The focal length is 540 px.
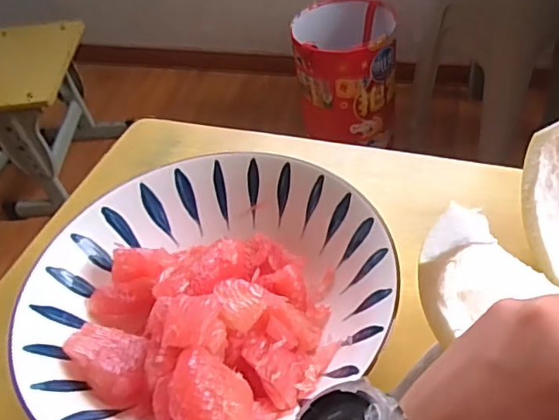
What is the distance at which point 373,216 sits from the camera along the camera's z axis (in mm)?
329

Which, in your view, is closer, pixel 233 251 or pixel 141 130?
pixel 233 251

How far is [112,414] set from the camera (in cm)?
29.7

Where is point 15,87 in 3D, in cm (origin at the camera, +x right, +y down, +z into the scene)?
(-55.4, -26.4, 125.7)

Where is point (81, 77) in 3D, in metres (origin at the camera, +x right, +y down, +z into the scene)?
(-0.532, -0.366, 1.588)

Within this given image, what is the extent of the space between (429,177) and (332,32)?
1.009 meters

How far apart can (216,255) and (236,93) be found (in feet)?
5.035

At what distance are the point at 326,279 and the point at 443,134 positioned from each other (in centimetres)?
124.6

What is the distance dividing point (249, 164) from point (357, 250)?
100 mm

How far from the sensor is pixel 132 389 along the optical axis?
0.984 feet

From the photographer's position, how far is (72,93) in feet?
5.018

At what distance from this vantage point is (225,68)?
178.1 cm

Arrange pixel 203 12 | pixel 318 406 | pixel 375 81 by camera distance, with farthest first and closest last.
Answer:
pixel 203 12
pixel 375 81
pixel 318 406

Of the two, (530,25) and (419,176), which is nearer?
(419,176)

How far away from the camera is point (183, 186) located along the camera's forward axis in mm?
383

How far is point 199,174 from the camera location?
38.2cm

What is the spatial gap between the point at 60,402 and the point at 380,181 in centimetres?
26.9

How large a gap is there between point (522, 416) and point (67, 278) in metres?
0.275

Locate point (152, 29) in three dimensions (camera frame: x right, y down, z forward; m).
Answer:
(-0.398, -0.582, 1.826)

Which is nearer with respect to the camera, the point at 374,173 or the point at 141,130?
the point at 374,173

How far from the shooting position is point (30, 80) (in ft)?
4.154

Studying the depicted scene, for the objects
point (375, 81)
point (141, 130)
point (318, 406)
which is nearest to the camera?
point (318, 406)

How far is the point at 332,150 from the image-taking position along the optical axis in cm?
46.7
